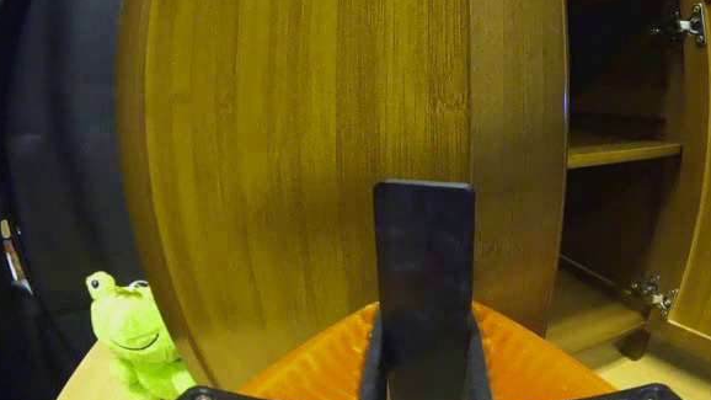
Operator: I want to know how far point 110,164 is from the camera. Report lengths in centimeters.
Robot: Roughly 20.9 centimeters.
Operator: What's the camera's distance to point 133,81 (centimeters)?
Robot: The camera is 11.1 centimeters from point 133,81.
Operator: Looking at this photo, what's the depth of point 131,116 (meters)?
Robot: Maybe 0.115 meters.
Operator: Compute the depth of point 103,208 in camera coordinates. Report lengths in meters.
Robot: About 0.212 meters.
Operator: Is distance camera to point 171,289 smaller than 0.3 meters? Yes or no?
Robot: yes
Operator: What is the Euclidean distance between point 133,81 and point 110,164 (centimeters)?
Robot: Somewhere around 12.6 centimeters.
